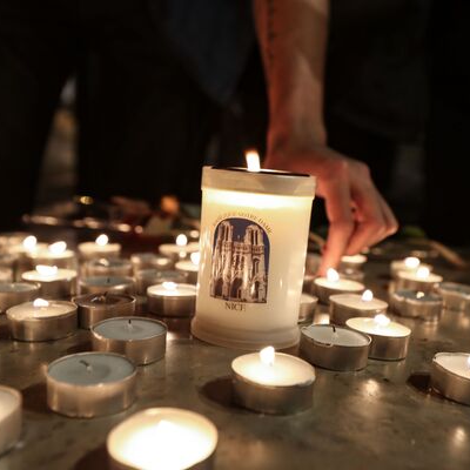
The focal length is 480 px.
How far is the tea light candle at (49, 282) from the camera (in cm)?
36.4
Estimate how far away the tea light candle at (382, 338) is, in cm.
29.0
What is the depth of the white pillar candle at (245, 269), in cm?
27.1
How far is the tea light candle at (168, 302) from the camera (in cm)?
34.2
